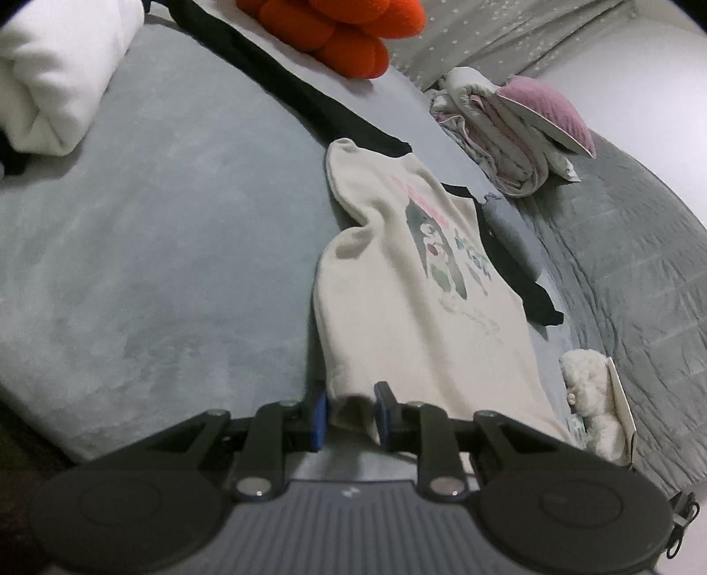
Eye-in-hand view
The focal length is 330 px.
Query: Where in the image can you see the orange plush cushion?
Result: (340, 32)
Query: what's the real distance point (563, 293) to point (506, 87)
Round it. Spell it out.
Result: Twenty-nine inches.
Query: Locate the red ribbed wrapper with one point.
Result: No red ribbed wrapper visible.
Query: distance camera point (510, 54)
Round it. Spell it out.
Result: Sixty-eight inches.
